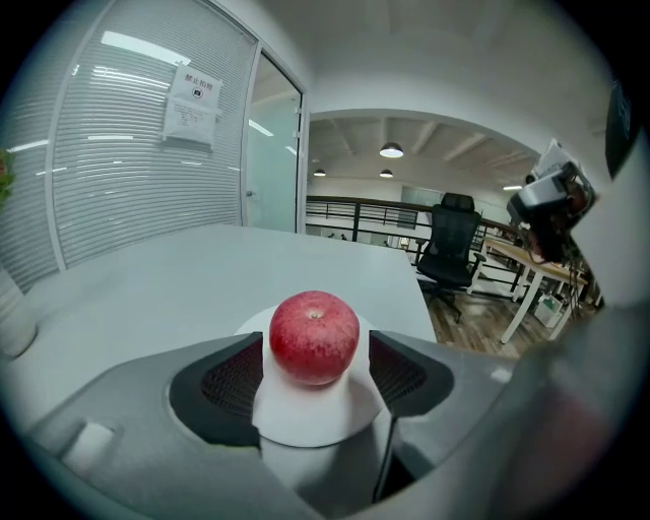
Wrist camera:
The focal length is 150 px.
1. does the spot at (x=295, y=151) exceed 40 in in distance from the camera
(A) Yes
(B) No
A
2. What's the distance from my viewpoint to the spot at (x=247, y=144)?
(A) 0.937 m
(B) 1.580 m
A
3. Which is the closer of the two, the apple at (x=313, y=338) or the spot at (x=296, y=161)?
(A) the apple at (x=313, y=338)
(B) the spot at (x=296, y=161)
A
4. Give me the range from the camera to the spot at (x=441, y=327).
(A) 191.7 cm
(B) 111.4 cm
B
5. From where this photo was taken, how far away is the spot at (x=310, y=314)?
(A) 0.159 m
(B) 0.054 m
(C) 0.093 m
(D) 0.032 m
C
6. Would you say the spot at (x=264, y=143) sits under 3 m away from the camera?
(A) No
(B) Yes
B
